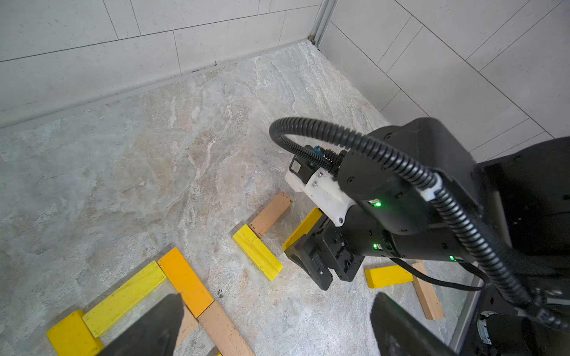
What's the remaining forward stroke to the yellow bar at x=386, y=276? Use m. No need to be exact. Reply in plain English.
Only counting the approach direction, the yellow bar at x=386, y=276 is forward of the fingertip plane by 0.19 meters.
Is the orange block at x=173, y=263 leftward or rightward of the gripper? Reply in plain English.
To grasp the orange block at x=173, y=263, the jaws have to slide left.
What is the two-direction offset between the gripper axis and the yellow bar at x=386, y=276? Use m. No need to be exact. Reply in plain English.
To line the gripper up with the yellow bar at x=386, y=276 in its own frame, it should move 0.20 meters to the right and 0.21 meters down.
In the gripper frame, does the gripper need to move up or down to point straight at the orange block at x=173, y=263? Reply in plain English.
For pointing at the orange block at x=173, y=263, the required vertical shift in the gripper frame is down.
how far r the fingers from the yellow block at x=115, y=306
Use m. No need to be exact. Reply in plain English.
The straight-line distance between the gripper tips and the yellow block at x=115, y=306 is 0.26 meters.
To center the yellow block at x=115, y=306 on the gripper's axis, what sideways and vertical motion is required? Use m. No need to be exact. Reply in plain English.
In gripper coordinates, pointing the fingers straight at the yellow block at x=115, y=306 calls for a shift of 0.20 meters to the left and 0.14 meters down.
